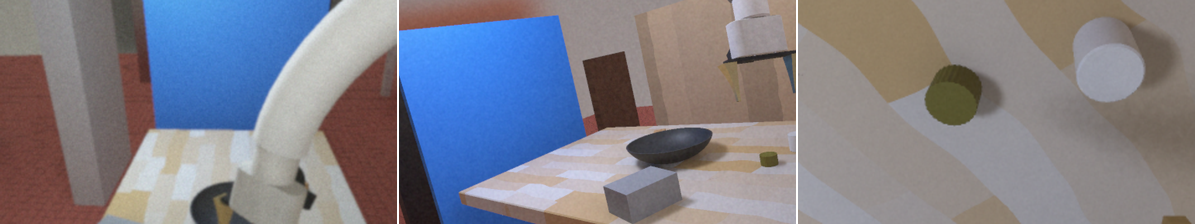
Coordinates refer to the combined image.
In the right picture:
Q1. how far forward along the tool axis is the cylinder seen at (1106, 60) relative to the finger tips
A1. Estimated 0.063 m.

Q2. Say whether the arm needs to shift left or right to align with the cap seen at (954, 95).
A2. Confirmed: left.

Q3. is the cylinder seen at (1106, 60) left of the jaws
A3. No

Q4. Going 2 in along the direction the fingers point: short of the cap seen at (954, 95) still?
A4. Yes

